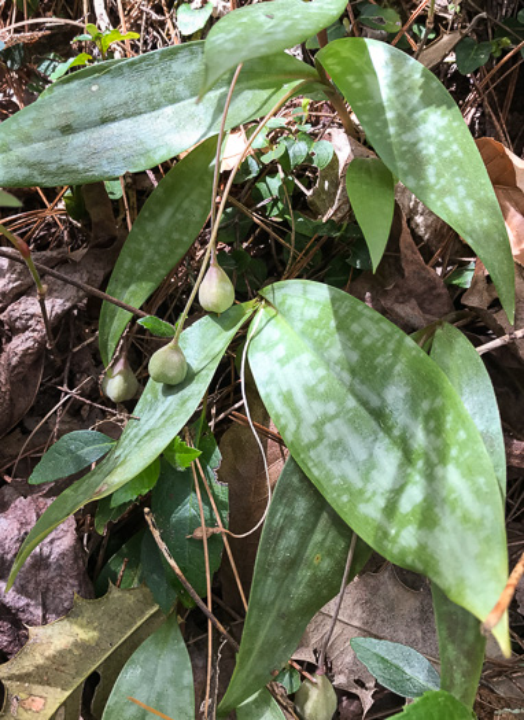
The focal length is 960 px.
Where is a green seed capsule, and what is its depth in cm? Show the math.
Pixel: (216, 291)
Edge pixels: (214, 264), (217, 312)
Apparent size = √((217 − 214)² + (312 − 264)²) = 48 px
Physical size ≈ 1.4 cm
Distance = focal length × physical size ÷ apparent size = 960 × 1.4 ÷ 48 = 28.0 cm
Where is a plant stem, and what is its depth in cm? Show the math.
Pixel: (224, 203)
Edge pixels: (172, 343), (306, 80)
Apparent size = √((306 − 172)² + (343 − 80)²) = 295 px
Physical size ≈ 8.5 cm
Distance = focal length × physical size ÷ apparent size = 960 × 8.5 ÷ 295 = 27.7 cm
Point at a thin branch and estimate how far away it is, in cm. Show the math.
Pixel: (184, 580)
Edge pixels: (144, 508), (236, 650)
Apparent size = √((236 − 144)² + (650 − 508)²) = 169 px
Physical size ≈ 5.1 cm
Distance = focal length × physical size ÷ apparent size = 960 × 5.1 ÷ 169 = 29.0 cm
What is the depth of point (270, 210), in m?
0.33
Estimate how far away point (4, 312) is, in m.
0.33
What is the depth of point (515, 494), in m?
0.31
